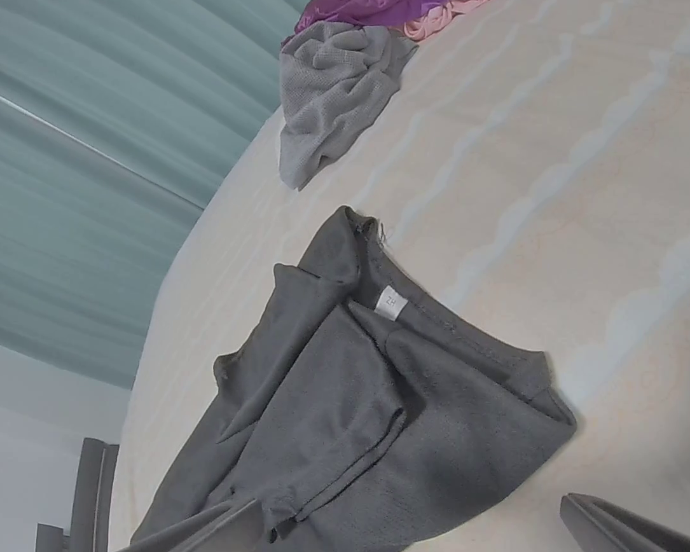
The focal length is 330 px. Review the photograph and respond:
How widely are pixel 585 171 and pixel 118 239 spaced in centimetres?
206.3

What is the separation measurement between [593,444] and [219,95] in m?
1.72

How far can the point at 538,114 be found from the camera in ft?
0.57

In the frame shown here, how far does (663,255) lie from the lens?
3.43 inches

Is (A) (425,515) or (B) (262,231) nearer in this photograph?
(A) (425,515)

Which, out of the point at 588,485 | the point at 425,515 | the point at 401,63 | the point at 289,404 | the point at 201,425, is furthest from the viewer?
the point at 401,63

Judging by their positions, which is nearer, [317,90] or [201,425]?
[201,425]

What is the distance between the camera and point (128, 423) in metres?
0.81

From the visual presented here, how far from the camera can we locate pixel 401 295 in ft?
0.60

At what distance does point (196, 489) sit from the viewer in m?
0.27

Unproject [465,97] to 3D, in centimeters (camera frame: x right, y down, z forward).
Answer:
(9.0, -14.7, 24.3)

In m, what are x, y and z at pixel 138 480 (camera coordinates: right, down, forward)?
(-0.414, 0.362, 0.509)

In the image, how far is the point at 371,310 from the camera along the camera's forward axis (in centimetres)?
18.8

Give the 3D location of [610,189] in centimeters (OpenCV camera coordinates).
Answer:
(11.4, -4.4, 11.6)

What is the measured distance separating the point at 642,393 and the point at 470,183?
14.8 centimetres

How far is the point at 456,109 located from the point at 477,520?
0.27m

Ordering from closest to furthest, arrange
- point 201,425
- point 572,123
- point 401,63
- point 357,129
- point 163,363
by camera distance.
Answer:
point 572,123
point 201,425
point 357,129
point 401,63
point 163,363

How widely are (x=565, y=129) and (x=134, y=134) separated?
5.850ft

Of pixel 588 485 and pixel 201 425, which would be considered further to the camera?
pixel 201 425

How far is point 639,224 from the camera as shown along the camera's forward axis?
0.10 m

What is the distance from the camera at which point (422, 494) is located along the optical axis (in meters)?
0.11

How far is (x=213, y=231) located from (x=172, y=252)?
45.42 inches

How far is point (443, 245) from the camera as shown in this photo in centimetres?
18.2
